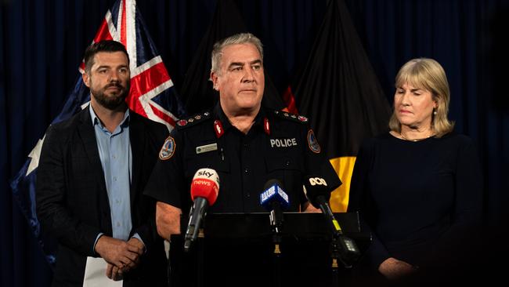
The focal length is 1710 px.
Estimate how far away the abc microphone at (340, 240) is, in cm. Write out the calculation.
Edges: (310, 177), (352, 265)
Physical size across the view ≈ 25.6 cm
Size in pixels = √((352 - 310)² + (265 - 177)²) = 98 px
Distance from the camera = focal length × physical size / size in pixels = 1710 × 25.6 / 98 = 446.7 cm
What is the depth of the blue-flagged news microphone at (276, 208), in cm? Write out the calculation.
Edges: (272, 180), (277, 233)
Physical size across the view ≈ 14.1 cm
Size in pixels = √((277 - 272)² + (233 - 180)²) = 53 px
Distance from the camera = focal length × physical size / size in pixels = 1710 × 14.1 / 53 = 454.9 cm
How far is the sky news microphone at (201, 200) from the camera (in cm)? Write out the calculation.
Edges: (198, 169), (189, 249)
Physical size across the view ≈ 20.9 cm
Size in pixels = √((198 - 189)² + (249 - 169)²) = 81 px
Distance from the camera = focal length × physical size / size in pixels = 1710 × 20.9 / 81 = 441.2 cm
